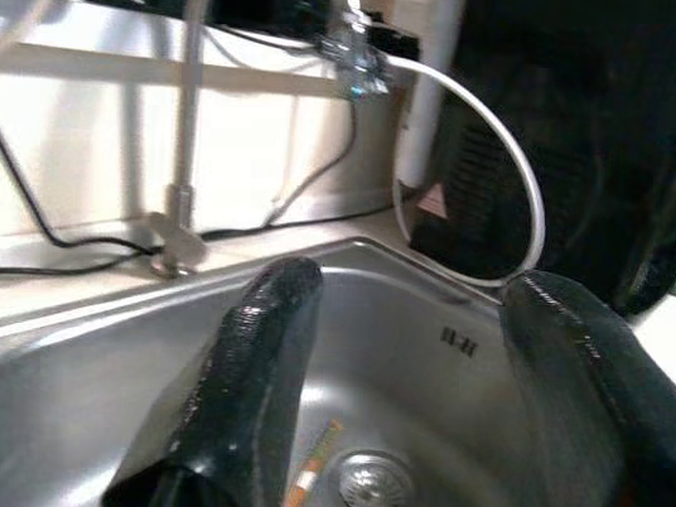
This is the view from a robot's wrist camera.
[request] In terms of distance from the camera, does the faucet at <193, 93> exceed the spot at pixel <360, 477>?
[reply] No.
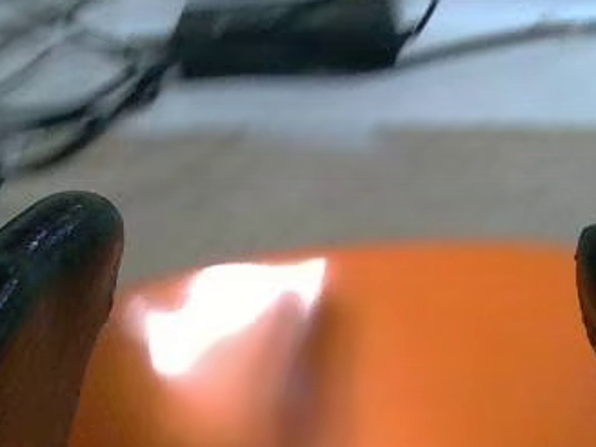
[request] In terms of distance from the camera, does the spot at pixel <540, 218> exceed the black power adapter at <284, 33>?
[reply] No.
